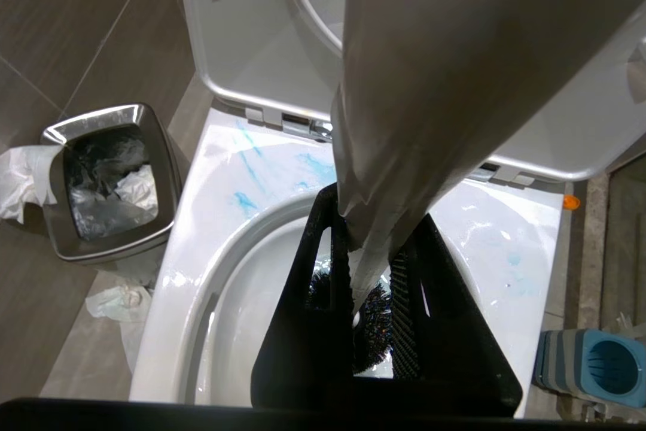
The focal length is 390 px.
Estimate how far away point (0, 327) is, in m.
0.589
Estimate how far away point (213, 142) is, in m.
0.420
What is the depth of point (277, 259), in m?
0.480
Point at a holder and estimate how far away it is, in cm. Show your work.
Location: (593, 364)
Opposite edges: (588, 400), (598, 330)
Size in the image = √((598 − 588)² + (400 − 330)²) = 71 px
Physical size ≈ 10.9 cm
Distance from the camera = focal length × physical size / size in the image = 390 × 10.9 / 71 = 59.9 cm
